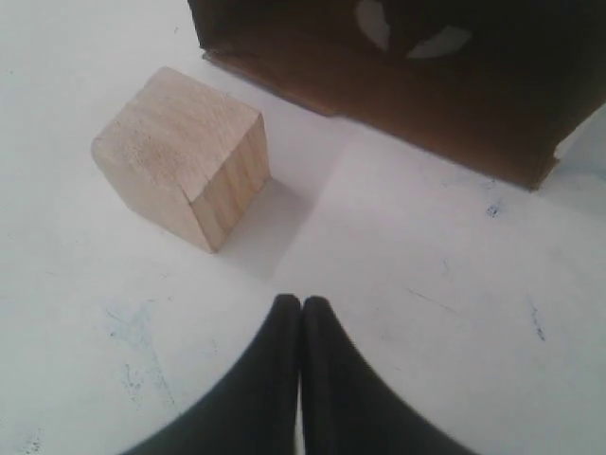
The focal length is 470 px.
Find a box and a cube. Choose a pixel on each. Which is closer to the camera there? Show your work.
Box: pixel (493, 106), depth ≈ 30.7 cm
Cube: pixel (182, 154), depth ≈ 22.0 cm
Compare the depths: 22.0 < 30.7
Answer: cube
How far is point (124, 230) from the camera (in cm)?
27.0
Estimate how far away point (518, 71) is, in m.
0.321
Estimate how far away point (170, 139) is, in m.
0.224
